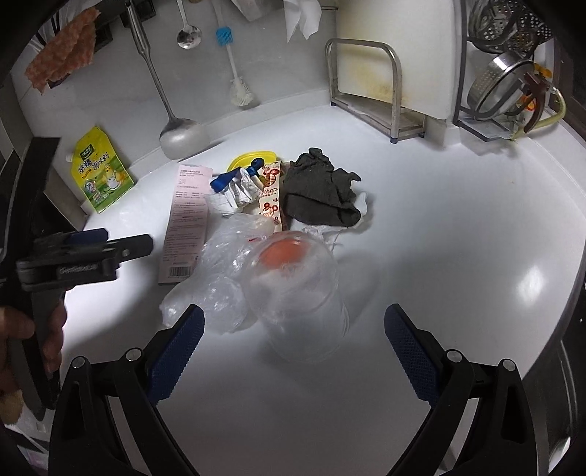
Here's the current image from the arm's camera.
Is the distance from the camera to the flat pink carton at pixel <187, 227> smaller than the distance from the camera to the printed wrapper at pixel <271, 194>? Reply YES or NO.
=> NO
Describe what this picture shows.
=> A gripper reaches towards an upside-down clear plastic cup among wrappers, crumpled plastic and a dark cloth on a white kitchen counter, with utensils hanging behind and another gripper at the left.
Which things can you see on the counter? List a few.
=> Clear plastic cup, crumpled plastic, wrappers, dark cloth, flat carton, metal rack
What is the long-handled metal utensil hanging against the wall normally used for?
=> It is normally used for scooping and serving liquid food such as soup.
